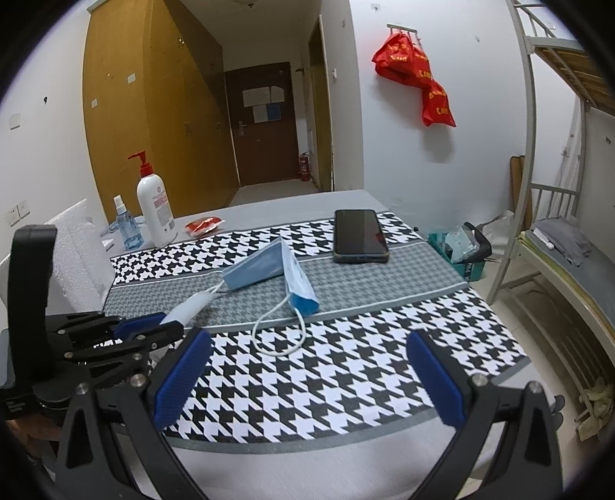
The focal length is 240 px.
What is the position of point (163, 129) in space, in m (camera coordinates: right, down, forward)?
(-1.022, -0.940, 1.245)

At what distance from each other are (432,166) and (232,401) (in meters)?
1.589

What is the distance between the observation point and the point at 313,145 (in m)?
2.967

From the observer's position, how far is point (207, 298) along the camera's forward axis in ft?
0.766

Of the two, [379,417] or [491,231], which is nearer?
[379,417]

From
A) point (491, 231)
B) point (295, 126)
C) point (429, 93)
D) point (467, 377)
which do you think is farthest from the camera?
point (295, 126)

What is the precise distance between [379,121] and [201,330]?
138.3 cm

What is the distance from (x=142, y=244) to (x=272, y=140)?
3.558 meters

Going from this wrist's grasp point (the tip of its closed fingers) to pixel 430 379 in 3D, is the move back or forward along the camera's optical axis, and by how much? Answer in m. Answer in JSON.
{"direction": "back", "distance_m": 0.049}

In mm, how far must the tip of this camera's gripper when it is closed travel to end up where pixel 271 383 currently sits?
86

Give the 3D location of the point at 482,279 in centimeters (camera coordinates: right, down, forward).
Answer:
(119.7, 12.0, 129.2)

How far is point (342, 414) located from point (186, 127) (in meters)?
2.243

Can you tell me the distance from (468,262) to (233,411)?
1531 millimetres

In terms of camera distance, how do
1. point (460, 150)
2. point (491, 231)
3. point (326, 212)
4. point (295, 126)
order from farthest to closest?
point (295, 126) → point (491, 231) → point (460, 150) → point (326, 212)

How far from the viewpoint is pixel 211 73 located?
2.113m

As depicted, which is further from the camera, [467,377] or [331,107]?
[331,107]

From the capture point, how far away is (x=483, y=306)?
213 millimetres

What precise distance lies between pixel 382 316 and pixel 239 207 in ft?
1.457

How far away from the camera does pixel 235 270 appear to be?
0.878 feet

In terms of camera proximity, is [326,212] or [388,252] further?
[326,212]

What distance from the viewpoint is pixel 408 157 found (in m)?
1.244

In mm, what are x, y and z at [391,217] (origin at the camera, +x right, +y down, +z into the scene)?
(160, -85, 426)

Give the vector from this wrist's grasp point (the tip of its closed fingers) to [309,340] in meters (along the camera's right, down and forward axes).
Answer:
(0.000, 0.038, 0.084)

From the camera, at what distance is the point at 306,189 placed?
128.26 inches

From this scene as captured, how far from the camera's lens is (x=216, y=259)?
1.162 feet

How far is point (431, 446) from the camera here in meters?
0.112

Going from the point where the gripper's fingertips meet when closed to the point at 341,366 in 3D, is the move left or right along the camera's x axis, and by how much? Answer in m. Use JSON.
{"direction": "right", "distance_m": 0.027}
